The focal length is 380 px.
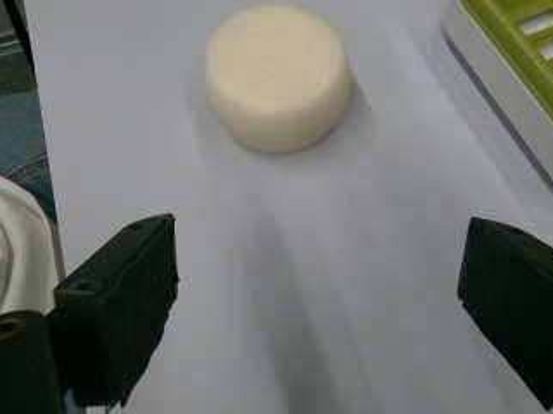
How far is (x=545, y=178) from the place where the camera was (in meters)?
0.173

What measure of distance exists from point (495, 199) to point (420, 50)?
9.0 centimetres

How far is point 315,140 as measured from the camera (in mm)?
174

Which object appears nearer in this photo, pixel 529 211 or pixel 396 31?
pixel 529 211

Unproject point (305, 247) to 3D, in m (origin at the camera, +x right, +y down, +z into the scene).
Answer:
(0.013, 0.018, 0.167)

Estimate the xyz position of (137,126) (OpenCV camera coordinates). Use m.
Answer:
(-0.071, -0.041, 0.192)

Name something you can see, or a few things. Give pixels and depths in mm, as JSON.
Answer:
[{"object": "round soap bar", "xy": [277, 76], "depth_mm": 154}]

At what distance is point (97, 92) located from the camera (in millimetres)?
200

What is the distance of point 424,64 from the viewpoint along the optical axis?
198 millimetres

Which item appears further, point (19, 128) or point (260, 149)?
point (19, 128)

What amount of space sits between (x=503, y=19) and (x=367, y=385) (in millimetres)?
166

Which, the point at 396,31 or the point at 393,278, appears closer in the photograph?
the point at 393,278

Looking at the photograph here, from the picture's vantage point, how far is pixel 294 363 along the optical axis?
150mm

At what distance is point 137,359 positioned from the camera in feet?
0.238

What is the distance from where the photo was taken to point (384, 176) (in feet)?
0.580

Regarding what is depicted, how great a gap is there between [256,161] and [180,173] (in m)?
0.037

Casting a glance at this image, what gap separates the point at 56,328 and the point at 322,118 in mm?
127

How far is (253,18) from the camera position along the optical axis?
0.544 ft
